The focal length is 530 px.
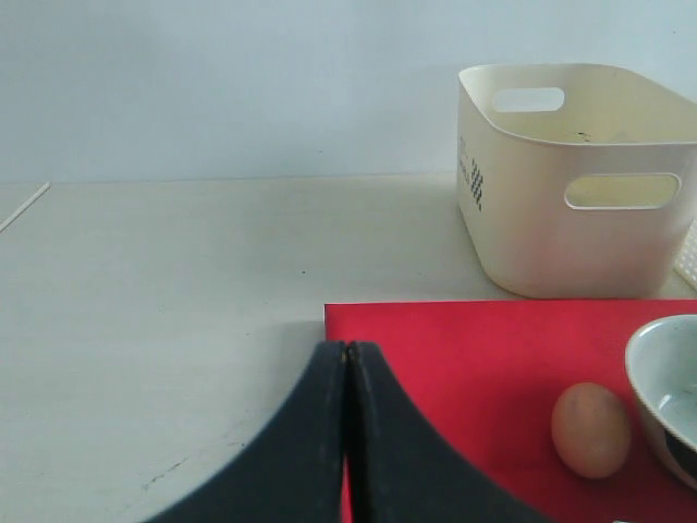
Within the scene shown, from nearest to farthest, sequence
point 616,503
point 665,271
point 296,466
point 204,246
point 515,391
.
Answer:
point 296,466
point 616,503
point 515,391
point 665,271
point 204,246

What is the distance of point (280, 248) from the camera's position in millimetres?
552

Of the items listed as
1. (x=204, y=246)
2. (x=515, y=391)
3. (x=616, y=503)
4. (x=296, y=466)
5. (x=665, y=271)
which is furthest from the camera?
(x=204, y=246)

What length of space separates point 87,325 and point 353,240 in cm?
26.0

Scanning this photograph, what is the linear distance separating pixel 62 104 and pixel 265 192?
0.889ft

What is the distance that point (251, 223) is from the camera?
1.978 ft

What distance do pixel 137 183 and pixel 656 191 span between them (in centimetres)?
60.5

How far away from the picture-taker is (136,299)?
48.2cm

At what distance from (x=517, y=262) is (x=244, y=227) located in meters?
0.297

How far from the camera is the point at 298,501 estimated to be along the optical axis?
0.061m

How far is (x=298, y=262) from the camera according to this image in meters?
0.527

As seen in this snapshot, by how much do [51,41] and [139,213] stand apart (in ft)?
0.732

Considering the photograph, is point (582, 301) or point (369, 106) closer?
point (582, 301)

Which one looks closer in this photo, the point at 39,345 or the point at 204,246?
the point at 39,345

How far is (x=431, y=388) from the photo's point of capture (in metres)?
0.366

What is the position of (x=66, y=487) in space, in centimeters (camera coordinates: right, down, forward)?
(-16.4, 14.7, 31.8)

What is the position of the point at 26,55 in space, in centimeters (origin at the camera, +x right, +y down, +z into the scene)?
(-37.8, -21.6, 64.1)

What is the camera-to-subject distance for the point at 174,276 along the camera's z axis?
51.2cm

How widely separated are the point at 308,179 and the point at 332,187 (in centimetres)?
4.5

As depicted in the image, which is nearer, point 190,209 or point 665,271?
point 665,271

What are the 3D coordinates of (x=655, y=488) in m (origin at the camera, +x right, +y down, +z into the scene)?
(0.168, 0.137, 0.295)

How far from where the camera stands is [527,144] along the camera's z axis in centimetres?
40.2

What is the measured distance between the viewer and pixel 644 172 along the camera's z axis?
0.390 metres
